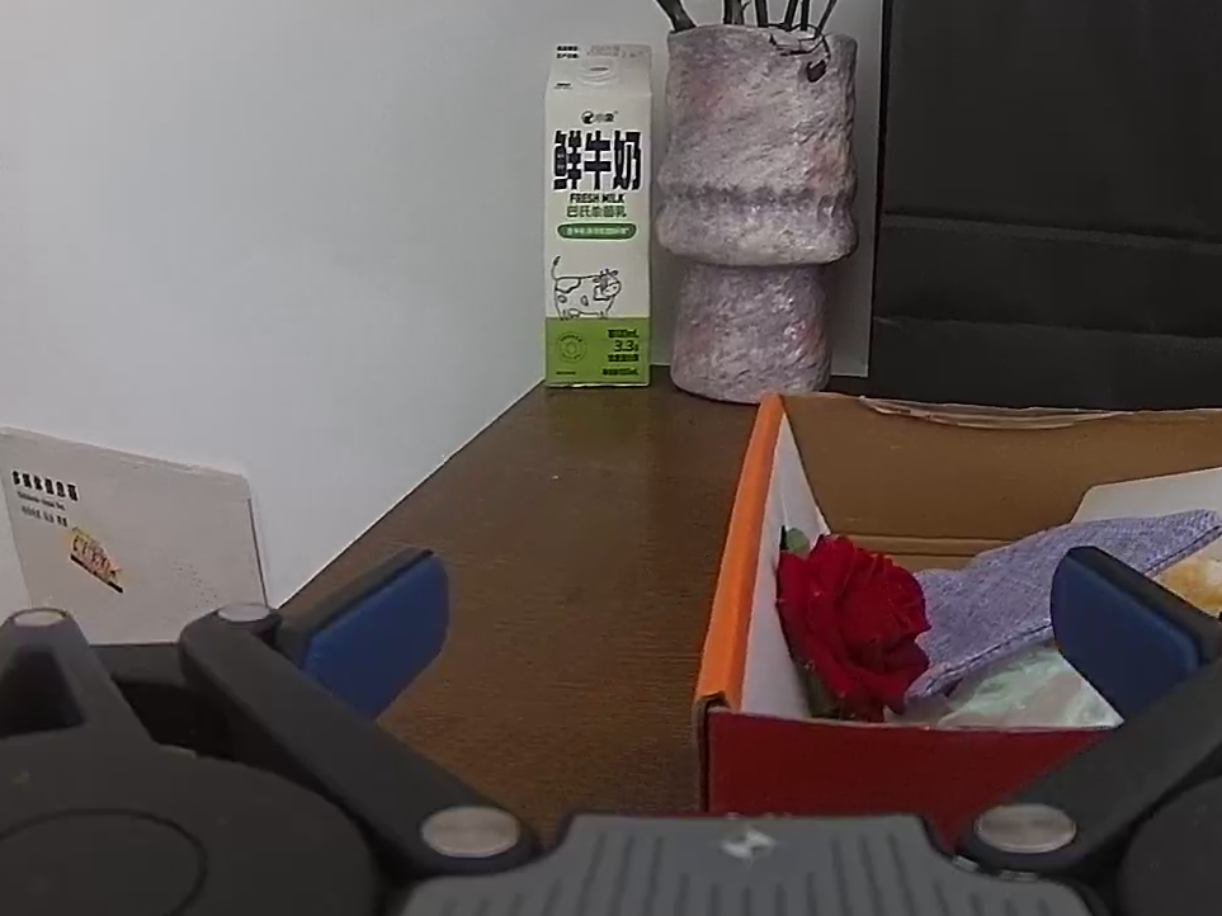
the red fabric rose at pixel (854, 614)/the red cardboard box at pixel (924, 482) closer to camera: red fabric rose
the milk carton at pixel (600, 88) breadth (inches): 3
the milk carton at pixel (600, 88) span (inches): 9
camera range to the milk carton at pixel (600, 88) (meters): 0.61
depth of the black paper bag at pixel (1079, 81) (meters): 0.56
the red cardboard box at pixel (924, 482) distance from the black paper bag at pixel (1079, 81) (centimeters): 30
